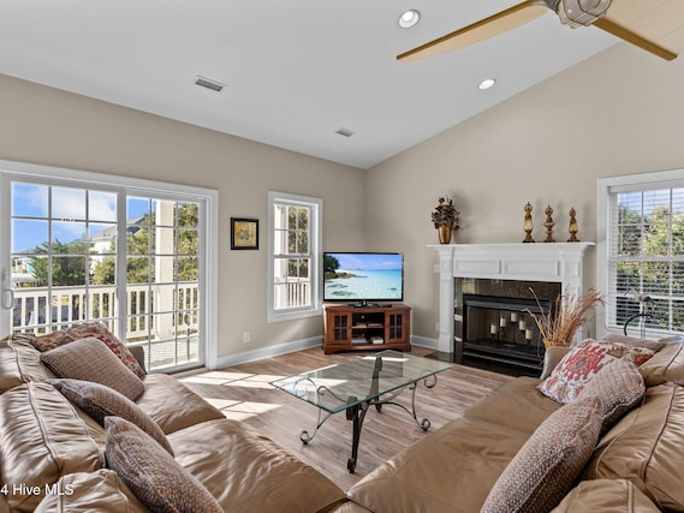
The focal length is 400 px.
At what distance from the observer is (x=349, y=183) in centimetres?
594

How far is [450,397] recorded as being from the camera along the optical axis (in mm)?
3587

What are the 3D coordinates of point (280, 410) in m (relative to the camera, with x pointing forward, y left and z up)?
(3.31, 0.50, -1.27)

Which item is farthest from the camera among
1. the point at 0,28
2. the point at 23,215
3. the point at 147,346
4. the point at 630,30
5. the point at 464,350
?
the point at 464,350

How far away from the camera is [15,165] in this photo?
3153 mm

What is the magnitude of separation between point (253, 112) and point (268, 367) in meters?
2.76

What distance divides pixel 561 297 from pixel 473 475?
3.26m

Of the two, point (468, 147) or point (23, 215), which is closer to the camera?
point (23, 215)

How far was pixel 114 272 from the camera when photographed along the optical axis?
3.81 meters

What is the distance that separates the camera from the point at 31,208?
3.34m

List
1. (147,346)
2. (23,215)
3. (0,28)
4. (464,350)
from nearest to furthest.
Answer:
(0,28)
(23,215)
(147,346)
(464,350)

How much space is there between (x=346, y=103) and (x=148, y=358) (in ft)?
10.8

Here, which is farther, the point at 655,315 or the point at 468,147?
the point at 468,147

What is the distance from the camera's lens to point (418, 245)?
5.56m

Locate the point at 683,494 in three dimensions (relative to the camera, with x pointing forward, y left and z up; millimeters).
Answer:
(909, -787, -549)

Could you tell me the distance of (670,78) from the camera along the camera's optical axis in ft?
12.1

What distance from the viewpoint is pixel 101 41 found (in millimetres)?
2856

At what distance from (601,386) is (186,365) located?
3875mm

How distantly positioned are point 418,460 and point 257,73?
3188 mm

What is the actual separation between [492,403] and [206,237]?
130 inches

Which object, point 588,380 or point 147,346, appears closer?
point 588,380

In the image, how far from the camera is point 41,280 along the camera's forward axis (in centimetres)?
339

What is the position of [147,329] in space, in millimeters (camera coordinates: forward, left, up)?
(4057, 1956, -738)
